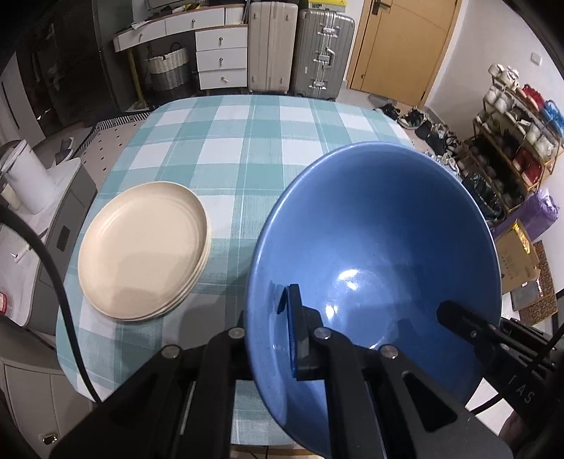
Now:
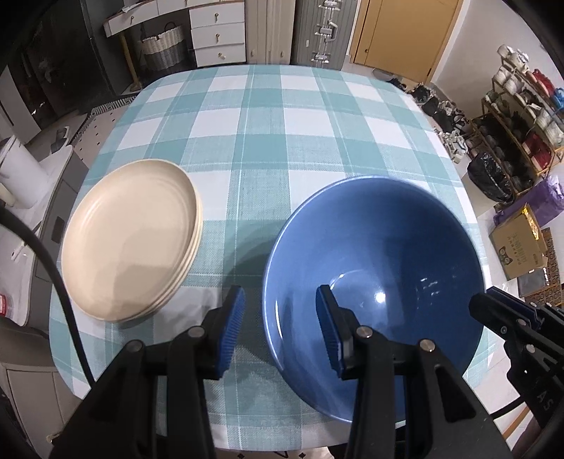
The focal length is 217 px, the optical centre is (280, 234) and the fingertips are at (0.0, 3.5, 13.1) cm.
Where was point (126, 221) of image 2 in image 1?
[140, 233]
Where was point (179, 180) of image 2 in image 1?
[190, 202]
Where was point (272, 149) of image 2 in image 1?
[271, 178]
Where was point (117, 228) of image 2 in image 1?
[132, 239]
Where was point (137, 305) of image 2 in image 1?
[149, 307]
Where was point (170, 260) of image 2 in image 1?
[181, 270]
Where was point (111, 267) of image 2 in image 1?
[124, 273]
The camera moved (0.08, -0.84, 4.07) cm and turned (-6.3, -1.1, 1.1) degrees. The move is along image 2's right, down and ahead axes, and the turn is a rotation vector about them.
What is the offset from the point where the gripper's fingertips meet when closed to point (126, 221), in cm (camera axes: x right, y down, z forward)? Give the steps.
Match in image 1: (140, 233)
Lens distortion: too large to triangulate
Estimated depth ≈ 21.7 cm
Right of the camera ≈ -18.8 cm
Down from the camera ≈ -1.6 cm
Offset = (right, down, depth) − fingertips = (-18.8, -1.6, 21.7) − (0.0, 3.5, 13.1) = (-18.8, -5.1, 8.6) cm
Between the fingers? no
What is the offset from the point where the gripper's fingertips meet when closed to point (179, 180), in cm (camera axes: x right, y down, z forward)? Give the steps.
Match in image 1: (190, 202)
Lens distortion: too large to triangulate
Estimated depth ≈ 22.5 cm
Right of the camera ≈ -11.5 cm
Down from the camera ≈ -6.1 cm
Offset = (right, down, depth) − fingertips = (-11.5, -6.1, 22.5) − (0.0, 3.5, 13.1) = (-11.5, -9.6, 9.4) cm
Between the fingers? no
